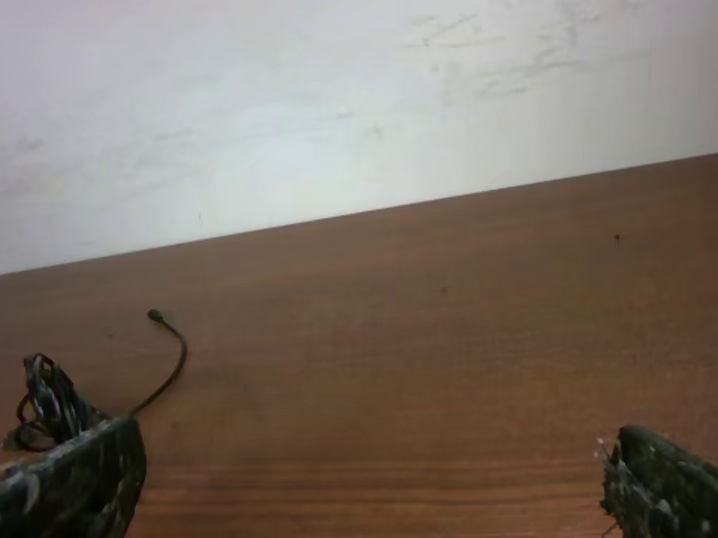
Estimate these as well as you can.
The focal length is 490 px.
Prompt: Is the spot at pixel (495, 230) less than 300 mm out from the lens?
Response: nope

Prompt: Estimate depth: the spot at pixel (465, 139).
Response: Somewhere near 577 mm.

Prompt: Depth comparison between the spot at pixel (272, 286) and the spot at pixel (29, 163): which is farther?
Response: The spot at pixel (29, 163) lies farther out.

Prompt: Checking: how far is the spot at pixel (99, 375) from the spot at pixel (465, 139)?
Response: Just about 463 mm.

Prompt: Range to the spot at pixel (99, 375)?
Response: 458 mm or so.

